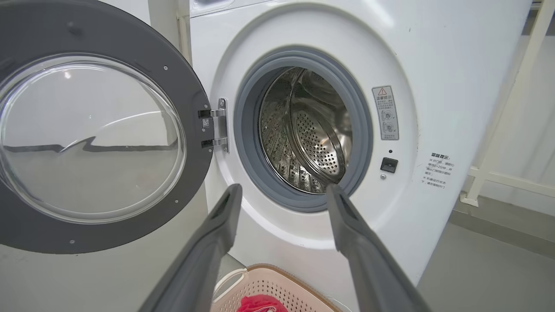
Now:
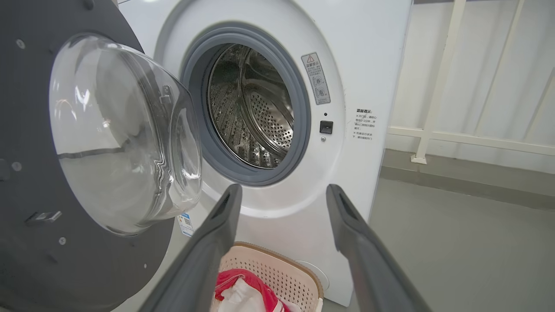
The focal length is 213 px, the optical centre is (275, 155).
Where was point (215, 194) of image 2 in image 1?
[254, 212]
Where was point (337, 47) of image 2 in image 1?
[419, 84]
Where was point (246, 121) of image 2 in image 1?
[289, 138]
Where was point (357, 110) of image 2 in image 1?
[432, 154]
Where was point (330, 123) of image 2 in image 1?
[394, 161]
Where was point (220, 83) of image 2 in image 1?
[271, 100]
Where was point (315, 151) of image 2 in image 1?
[371, 187]
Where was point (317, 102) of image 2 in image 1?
[383, 137]
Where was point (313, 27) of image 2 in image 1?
[392, 60]
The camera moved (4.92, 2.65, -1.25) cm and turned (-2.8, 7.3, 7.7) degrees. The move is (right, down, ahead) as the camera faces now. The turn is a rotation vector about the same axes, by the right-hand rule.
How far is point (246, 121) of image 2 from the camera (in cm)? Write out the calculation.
Match in image 1: (289, 138)
Lens distortion: small
Without the rotation = (289, 138) rotated by (2.8, -7.3, -7.7) degrees = (259, 128)
Shift in x = 259 − 246 = 13 px
Pixels from centre = 259 − 275 = -16 px
Depth = (focal length × move right − pixels from centre × move ahead) ÷ shift = (213 × 4.92 − (-16) × (-1.25)) ÷ 13 = (1047.96 − 20) ÷ 13 = 1027.96 ÷ 13 = 79.1 cm
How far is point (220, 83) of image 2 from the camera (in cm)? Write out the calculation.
Match in image 1: (271, 100)
Lens distortion: small
Without the rotation = (271, 100) rotated by (2.8, -7.3, -7.7) degrees = (235, 91)
Shift in x = 235 − 220 = 15 px
Pixels from centre = 235 − 275 = -40 px
Depth = (focal length × move right − pixels from centre × move ahead) ÷ shift = (213 × 4.92 − (-40) × (-1.25)) ÷ 15 = (1047.96 − 50) ÷ 15 = 997.96 ÷ 15 = 66.5 cm
